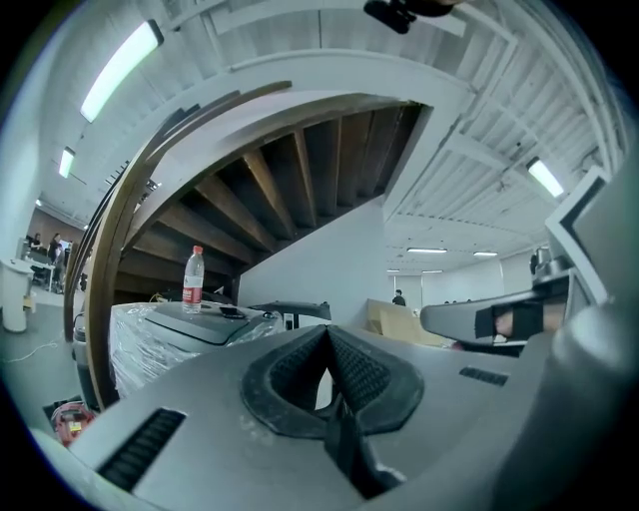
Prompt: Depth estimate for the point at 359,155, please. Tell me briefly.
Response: Approximately 102.5 cm.

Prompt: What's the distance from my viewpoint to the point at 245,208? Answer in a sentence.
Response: It's roughly 99.1 cm from the lens.

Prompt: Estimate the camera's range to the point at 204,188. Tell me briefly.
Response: Roughly 59.8 cm.

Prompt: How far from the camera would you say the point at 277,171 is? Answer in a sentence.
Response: That's 87.0 cm.

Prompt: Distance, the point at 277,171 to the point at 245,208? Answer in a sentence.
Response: It's about 35.3 cm.

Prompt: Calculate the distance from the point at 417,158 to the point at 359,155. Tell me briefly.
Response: Around 58.9 cm, point to point.

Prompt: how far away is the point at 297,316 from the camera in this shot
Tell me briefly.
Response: About 104.6 cm.

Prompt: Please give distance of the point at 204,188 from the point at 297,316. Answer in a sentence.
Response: They're about 99.0 cm apart.

